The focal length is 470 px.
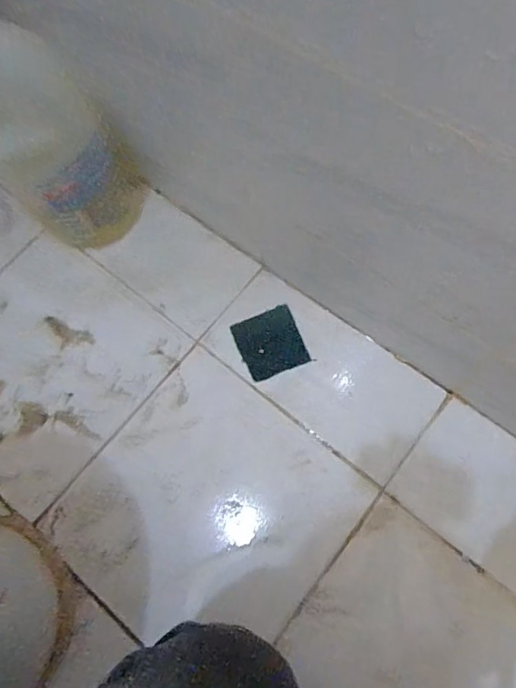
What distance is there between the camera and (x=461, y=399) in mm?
570

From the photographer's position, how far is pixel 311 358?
607 millimetres

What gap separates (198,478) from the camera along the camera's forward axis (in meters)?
0.58

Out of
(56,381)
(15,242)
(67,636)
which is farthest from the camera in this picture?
(15,242)

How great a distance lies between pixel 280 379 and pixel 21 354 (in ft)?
1.14

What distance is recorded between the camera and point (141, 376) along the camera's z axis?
61.5 centimetres

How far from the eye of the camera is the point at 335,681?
49.8 centimetres

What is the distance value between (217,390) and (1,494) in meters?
0.29

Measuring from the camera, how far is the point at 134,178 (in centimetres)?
69.0

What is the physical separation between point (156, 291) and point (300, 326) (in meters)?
0.21

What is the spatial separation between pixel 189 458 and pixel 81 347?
20.7cm

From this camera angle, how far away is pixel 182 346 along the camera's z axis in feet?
2.06

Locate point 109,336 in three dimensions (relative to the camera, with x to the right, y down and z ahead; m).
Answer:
(-0.199, -0.010, 0.638)

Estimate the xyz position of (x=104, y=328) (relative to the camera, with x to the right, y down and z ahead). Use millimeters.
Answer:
(-205, -21, 641)

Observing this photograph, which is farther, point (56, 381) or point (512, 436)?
point (56, 381)

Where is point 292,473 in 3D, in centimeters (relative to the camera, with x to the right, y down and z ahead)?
(4.1, 15.6, 56.8)

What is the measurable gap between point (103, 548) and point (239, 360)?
10.71 inches

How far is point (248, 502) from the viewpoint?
0.56 meters

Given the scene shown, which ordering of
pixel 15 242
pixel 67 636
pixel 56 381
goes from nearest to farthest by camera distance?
pixel 67 636 < pixel 56 381 < pixel 15 242

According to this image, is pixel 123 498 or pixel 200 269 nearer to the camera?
pixel 123 498

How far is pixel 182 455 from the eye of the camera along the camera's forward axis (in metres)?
0.58

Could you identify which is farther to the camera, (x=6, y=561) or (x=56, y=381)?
(x=56, y=381)

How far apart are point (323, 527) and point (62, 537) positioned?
304mm
